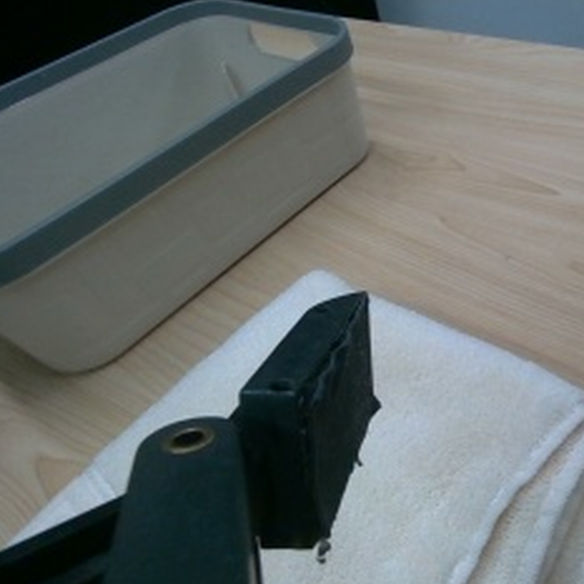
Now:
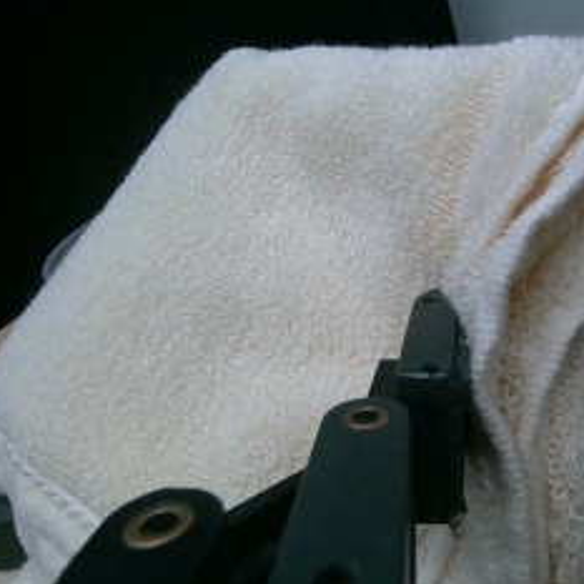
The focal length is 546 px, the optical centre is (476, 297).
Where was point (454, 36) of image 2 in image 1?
[374, 15]
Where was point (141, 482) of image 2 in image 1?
out of view
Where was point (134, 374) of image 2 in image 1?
out of view
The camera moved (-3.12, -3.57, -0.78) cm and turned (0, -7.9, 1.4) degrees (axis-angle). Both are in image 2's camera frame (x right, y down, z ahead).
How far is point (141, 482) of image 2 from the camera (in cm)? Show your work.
In image 1: out of view, so can't triangulate
Estimated depth ≈ 10.5 cm
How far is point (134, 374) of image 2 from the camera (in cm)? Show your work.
In image 1: out of view, so can't triangulate
Estimated depth ≈ 11.6 cm
